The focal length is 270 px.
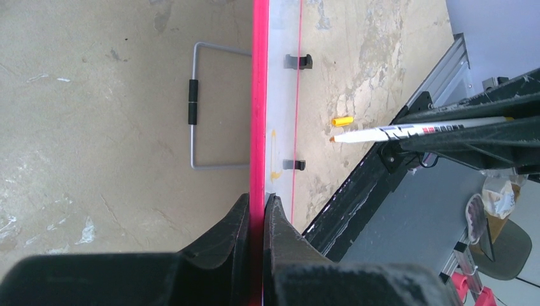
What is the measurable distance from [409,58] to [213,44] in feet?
1.394

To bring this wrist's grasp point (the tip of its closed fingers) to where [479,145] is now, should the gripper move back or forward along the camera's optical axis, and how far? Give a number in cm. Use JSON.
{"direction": "forward", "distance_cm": 4.0}

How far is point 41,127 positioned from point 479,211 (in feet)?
3.463

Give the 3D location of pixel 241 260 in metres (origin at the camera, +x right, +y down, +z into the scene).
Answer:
(-0.010, 0.031, 0.081)

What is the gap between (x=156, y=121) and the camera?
0.314 m

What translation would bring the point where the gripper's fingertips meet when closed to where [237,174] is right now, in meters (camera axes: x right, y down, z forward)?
(-0.044, 0.002, 0.232)

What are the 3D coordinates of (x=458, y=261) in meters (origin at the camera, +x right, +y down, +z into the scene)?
(0.565, 0.323, 0.829)

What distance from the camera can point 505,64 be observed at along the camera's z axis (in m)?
0.640

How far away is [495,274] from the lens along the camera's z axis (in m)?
1.149

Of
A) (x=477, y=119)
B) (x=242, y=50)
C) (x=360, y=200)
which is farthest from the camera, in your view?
(x=360, y=200)

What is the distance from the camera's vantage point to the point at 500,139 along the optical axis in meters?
0.173

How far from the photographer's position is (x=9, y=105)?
244 mm

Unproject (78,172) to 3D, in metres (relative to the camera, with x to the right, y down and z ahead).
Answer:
(-0.202, 0.017, 0.279)

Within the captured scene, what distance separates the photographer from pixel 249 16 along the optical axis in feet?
1.175

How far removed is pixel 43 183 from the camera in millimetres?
265

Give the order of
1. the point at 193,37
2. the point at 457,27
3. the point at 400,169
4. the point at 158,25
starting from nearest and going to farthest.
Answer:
1. the point at 158,25
2. the point at 193,37
3. the point at 400,169
4. the point at 457,27

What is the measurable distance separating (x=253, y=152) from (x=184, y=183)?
256mm

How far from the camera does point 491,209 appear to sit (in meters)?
0.856

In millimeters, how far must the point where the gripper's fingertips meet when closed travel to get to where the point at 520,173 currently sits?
193

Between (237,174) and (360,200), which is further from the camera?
(360,200)

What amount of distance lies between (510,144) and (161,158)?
321mm

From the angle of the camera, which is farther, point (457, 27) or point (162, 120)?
point (457, 27)

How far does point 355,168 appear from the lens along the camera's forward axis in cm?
51.9

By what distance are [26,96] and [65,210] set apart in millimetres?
115

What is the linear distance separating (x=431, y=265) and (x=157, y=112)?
0.796m

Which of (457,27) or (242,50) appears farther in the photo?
(457,27)

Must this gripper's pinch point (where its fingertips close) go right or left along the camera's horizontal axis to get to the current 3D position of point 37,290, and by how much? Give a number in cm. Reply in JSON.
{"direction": "left", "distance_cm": 1.9}
